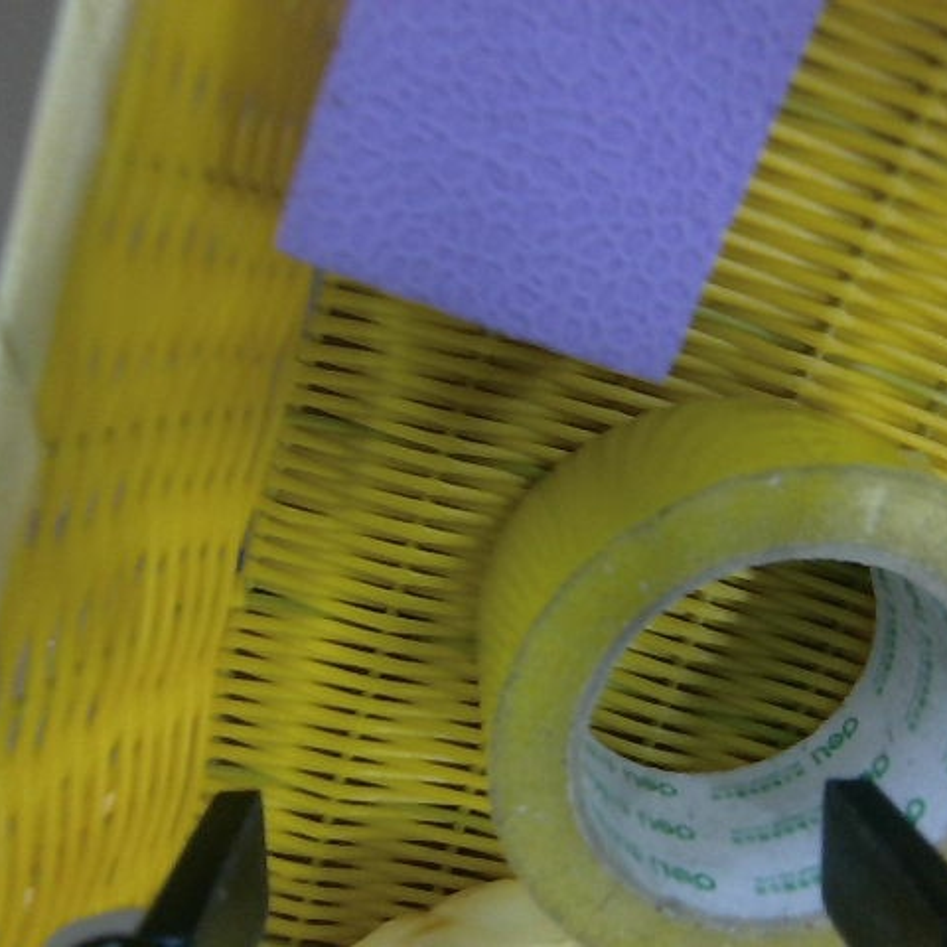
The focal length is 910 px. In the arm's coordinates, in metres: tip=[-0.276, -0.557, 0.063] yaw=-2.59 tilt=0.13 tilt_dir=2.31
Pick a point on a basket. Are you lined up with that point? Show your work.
Basket: pixel (249, 464)
Going straight down, the gripper lands at: (537, 801)
Gap right in the image: about -0.056 m
Gap up in the image: about 0.053 m
Image right, in the arm's axes = (cos(yaw), sin(yaw)) = (cos(-2.59), sin(-2.59)) = (-0.852, -0.524)
Image up, in the arm's axes = (-sin(yaw), cos(yaw)) = (0.524, -0.852)
Move = gap right * image right + gap up * image up = -0.056 * (-0.852, -0.524) + 0.053 * (0.524, -0.852) = (0.075, -0.016) m
Target = tip + move = (-0.276, -0.557) + (0.075, -0.016) = (-0.201, -0.573) m
Length of the move = sqrt(0.075^2 + (-0.016)^2) = 0.077 m
Lined up (within 0.02 m)? 0.077 >= 0.02, so no
